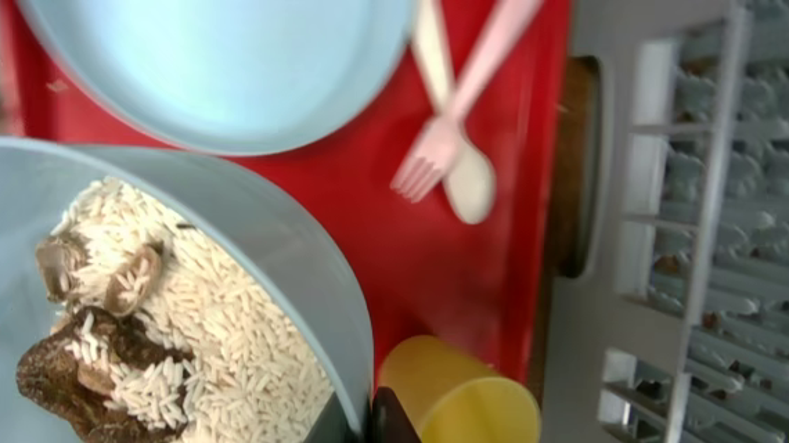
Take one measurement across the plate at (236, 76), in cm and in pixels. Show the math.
Real size ≈ 15.0 cm
Edges: (74, 77), (388, 77)
Size in pixels = 388 - 74 = 314 px
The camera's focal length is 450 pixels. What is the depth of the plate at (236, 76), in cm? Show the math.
Depth = focal length × real size / size in pixels = 450 × 15.0 / 314 = 21.5 cm
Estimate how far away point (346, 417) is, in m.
0.077
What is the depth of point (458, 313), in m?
0.313
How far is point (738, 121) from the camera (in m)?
0.221
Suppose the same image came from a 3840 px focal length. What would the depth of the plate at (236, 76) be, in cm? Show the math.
Depth = focal length × real size / size in pixels = 3840 × 15.0 / 314 = 183.4 cm
